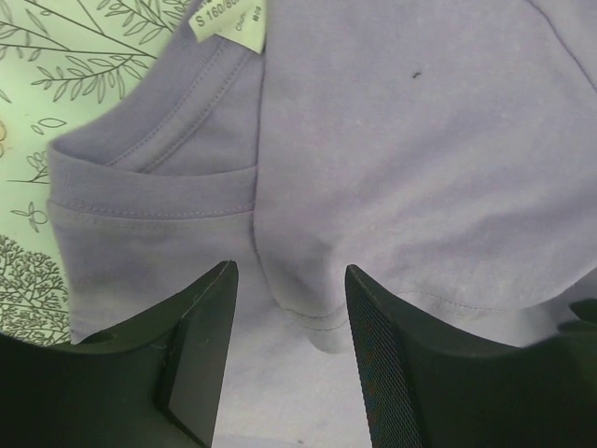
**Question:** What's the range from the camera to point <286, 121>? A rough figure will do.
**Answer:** 15 cm

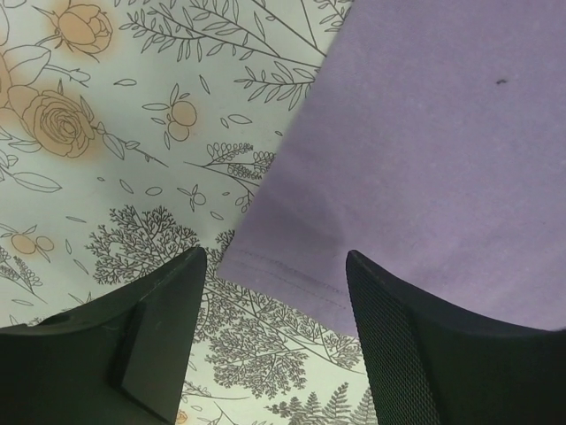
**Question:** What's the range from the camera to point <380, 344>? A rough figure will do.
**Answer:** 10 cm

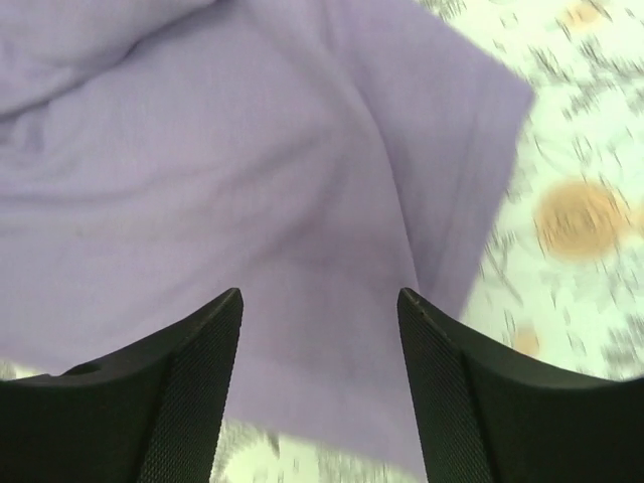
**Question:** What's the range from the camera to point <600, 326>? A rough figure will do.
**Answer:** 19 cm

